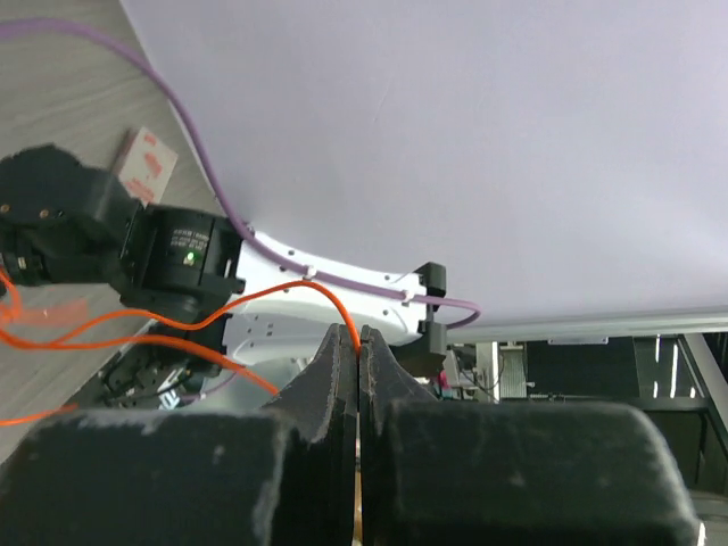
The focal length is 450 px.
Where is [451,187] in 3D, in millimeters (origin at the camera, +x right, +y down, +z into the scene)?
(140, -144, 728)

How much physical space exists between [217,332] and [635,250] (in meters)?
0.646

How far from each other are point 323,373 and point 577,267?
2.476 feet

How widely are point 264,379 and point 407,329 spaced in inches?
20.94

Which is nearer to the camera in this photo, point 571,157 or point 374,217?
point 571,157

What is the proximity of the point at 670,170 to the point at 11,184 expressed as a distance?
745 millimetres

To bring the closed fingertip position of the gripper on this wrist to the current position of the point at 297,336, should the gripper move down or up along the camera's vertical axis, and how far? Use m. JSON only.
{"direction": "down", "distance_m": 0.055}

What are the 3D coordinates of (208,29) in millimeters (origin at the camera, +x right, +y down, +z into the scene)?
(-239, -377, 676)

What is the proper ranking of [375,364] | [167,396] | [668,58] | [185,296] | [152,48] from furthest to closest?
[152,48], [167,396], [668,58], [185,296], [375,364]

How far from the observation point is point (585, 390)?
2.950ft

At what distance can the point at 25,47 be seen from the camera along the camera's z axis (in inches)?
20.25

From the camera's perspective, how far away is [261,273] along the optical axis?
36.2 centimetres

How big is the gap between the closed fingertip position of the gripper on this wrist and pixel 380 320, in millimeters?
250

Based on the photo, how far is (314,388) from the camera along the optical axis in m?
0.088

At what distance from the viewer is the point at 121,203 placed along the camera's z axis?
299 millimetres

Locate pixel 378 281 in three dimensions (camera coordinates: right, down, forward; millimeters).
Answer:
(12, 6, 410)

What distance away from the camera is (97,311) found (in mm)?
562

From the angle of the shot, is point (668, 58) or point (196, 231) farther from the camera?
point (668, 58)

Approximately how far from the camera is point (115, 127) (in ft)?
2.018

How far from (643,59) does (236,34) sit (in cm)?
56.6

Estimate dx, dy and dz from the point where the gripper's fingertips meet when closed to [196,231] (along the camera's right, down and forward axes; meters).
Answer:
(-0.124, -0.051, 0.187)

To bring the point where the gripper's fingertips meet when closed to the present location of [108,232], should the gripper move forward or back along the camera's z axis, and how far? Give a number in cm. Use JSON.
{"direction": "forward", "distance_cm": 13.8}

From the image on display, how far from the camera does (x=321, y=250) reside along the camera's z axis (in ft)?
2.866

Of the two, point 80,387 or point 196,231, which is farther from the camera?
point 80,387

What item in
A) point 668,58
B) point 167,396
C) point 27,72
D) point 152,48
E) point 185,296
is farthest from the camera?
point 152,48

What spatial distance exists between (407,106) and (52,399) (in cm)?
60.0

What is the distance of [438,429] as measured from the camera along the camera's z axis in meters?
0.033
